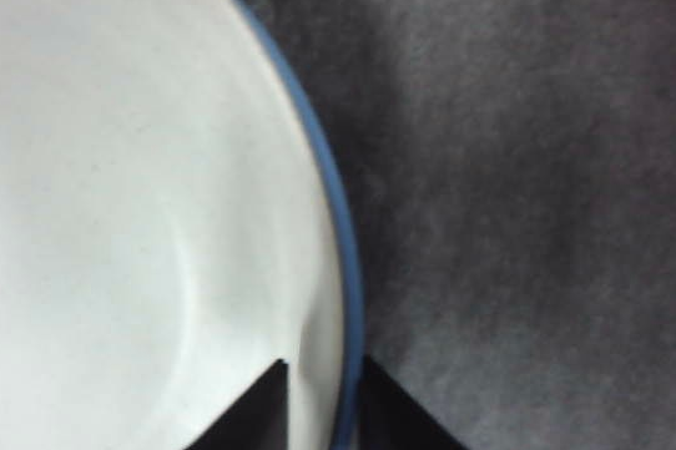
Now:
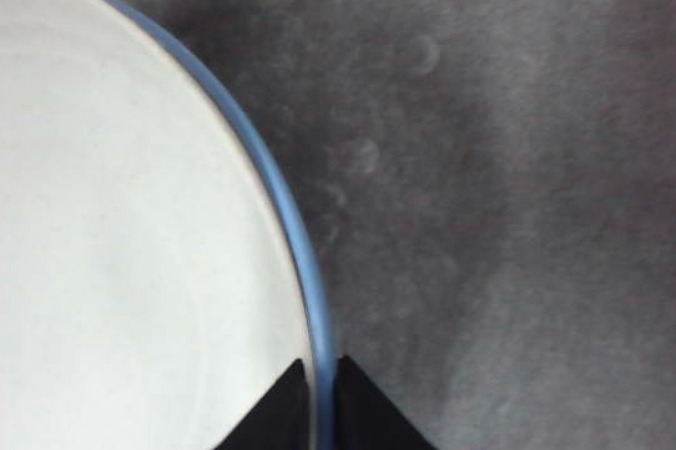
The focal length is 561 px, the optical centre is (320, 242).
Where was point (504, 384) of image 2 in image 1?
[446, 348]
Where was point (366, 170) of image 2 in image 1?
hidden
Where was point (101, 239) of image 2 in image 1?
out of view
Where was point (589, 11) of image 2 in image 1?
out of view
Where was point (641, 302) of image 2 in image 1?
[639, 232]
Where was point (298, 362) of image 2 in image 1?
on the gripper
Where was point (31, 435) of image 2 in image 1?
out of view
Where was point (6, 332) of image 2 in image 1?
out of view
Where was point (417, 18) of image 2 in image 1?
out of view
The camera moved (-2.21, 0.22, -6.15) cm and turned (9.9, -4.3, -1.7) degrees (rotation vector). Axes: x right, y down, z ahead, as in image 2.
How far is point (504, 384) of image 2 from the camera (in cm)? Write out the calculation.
Same point in image 1: (446, 348)
Lens distortion: small
Corrected for the turn = (446, 348) rotated by (-9.9, 4.3, 1.7) degrees = (494, 461)
Shift in y = 461 − 384 = 77 px
Pixels from centre = 461 − 242 = 219 px
Depth = (focal length × move down − pixels from centre × move ahead) ÷ shift = (561 × 0.22 − 219 × (-6.15)) ÷ 77 = (123.42 − (-1346.85)) ÷ 77 = 1470.27 ÷ 77 = 19.1 cm
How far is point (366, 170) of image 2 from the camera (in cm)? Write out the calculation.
Same point in image 1: hidden, so can't triangulate
Depth ≈ 21.1 cm
